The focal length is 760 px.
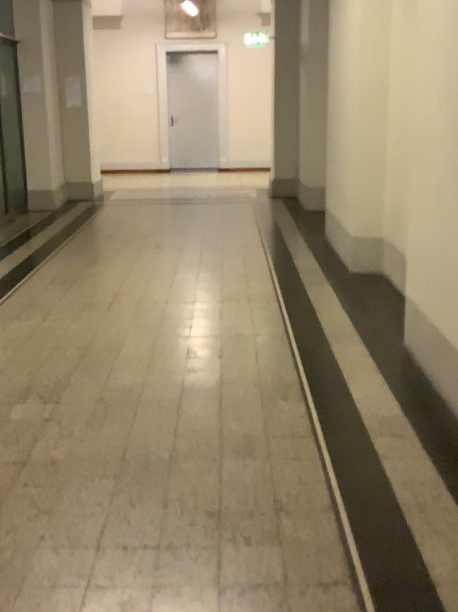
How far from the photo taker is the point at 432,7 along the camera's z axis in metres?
3.73

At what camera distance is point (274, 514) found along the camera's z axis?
108 inches

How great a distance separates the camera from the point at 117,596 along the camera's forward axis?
2303mm

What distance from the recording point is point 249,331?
4.77m

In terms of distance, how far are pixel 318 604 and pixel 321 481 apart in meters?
0.71

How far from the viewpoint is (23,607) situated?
225 cm

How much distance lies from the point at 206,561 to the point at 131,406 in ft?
4.19

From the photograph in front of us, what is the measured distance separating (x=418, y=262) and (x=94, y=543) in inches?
94.9

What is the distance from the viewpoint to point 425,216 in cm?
402

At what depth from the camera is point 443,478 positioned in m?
2.95

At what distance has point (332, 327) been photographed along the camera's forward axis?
15.8ft

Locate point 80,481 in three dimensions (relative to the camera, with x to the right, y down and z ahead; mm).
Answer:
(-568, 671, 2955)

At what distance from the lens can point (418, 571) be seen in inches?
94.2

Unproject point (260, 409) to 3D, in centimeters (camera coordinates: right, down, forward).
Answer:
(15, 48, 360)

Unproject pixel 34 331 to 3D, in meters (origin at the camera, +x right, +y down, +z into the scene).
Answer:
(-1.23, 0.16, 4.79)
